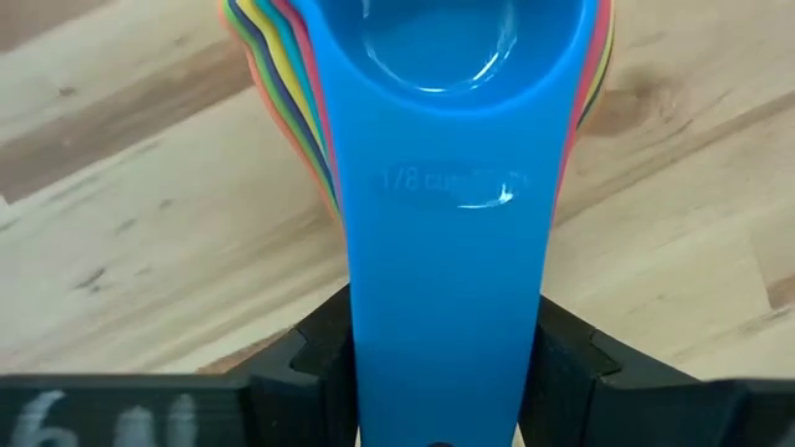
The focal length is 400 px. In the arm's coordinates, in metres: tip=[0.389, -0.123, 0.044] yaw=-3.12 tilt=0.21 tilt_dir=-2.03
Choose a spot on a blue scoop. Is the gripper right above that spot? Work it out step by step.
Blue scoop: at (451, 73)
Where the gripper would land: (437, 296)
Error right in the image ≈ -0.004 m
Error up in the image ≈ 0.051 m
Image right, in the arm's axes = (cos(yaw), sin(yaw)) = (cos(-3.12), sin(-3.12)) = (-1.000, -0.022)
Image up, in the arm's axes = (-sin(yaw), cos(yaw)) = (0.022, -1.000)
Move = error right · image right + error up · image up = -0.004 · (-1.000, -0.022) + 0.051 · (0.022, -1.000) = (0.005, -0.051) m
Goal = tip + move = (0.389, -0.123) + (0.005, -0.051) = (0.394, -0.174) m
Distance to move = √(0.005² + (-0.051)²) = 0.051 m
Lined up (within 0.02 m)? 0.051 ≥ 0.02, so no
